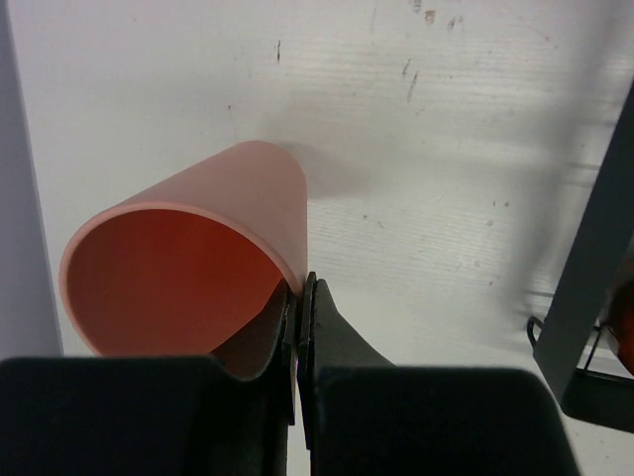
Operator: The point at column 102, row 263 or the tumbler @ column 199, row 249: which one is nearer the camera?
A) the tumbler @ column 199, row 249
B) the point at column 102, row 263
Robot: B
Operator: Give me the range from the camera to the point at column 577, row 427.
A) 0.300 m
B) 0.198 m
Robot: A
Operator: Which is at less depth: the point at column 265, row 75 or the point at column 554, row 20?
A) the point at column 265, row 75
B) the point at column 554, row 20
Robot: B
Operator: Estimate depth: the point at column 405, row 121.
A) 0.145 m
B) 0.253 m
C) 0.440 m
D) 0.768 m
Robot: B
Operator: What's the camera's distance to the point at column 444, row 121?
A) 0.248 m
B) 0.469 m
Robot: A
